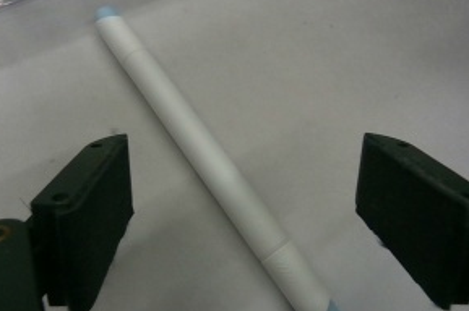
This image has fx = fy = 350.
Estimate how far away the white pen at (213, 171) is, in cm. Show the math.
Real span ≈ 1.3 cm
Edge pixels: (201, 180), (229, 160)
Span in pixels = √((229 − 201)² + (180 − 160)²) = 34 px
Distance = focal length × real span ÷ span in pixels = 350 × 1.3 ÷ 34 = 13.4 cm
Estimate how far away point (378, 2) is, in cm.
19.6
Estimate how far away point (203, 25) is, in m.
0.169
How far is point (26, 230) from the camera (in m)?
0.064
